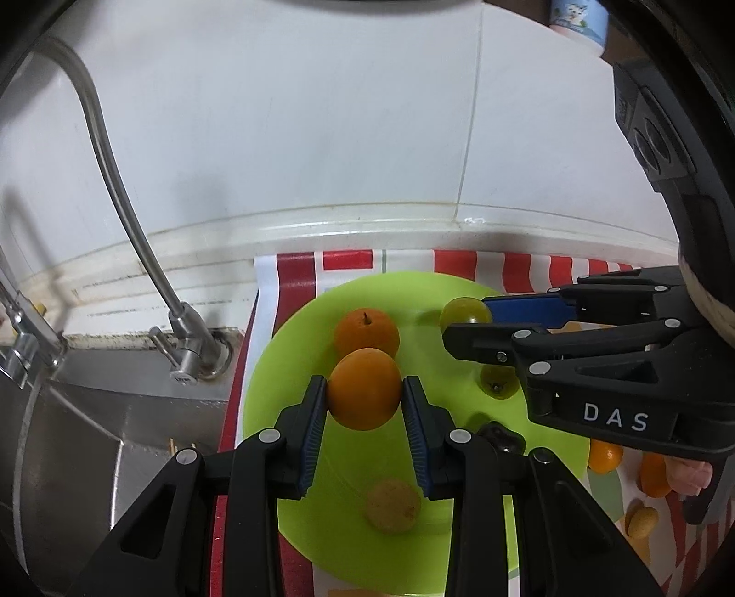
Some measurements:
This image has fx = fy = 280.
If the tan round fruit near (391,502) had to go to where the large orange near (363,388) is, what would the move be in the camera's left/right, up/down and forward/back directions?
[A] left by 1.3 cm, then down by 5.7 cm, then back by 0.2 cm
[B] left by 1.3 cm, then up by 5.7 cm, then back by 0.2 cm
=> B
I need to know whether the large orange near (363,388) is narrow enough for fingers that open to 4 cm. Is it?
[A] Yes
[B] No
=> A
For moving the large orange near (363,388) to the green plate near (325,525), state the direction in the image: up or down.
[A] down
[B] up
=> A
